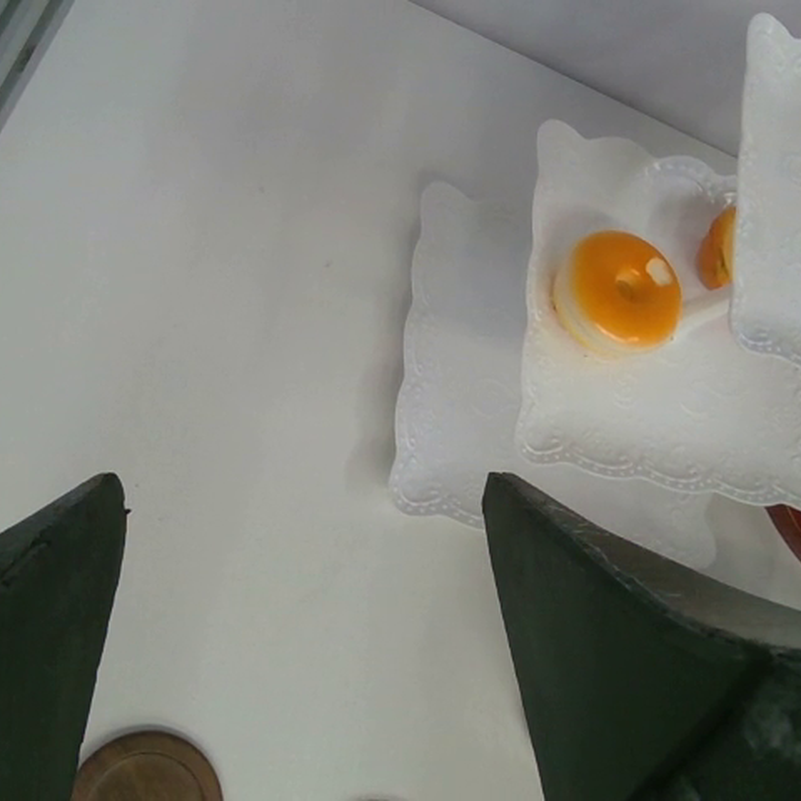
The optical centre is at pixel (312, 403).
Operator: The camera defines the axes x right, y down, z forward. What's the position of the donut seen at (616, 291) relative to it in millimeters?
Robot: (156, -57, 366)
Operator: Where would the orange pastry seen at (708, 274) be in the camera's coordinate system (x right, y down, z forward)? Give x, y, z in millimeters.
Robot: (219, -71, 394)
